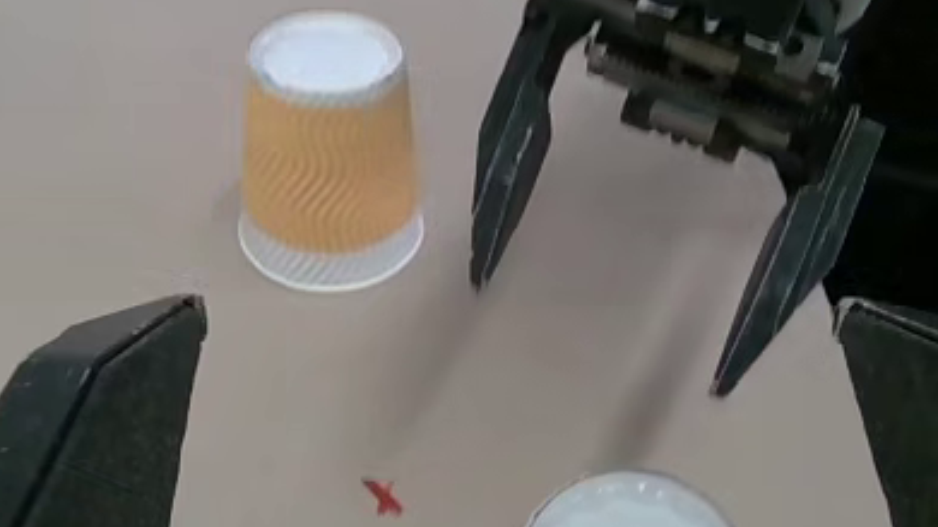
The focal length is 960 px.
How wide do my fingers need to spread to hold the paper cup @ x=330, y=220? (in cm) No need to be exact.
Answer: 6
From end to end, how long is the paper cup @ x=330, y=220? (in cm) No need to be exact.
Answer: 10
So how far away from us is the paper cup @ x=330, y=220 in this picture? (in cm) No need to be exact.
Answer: 32
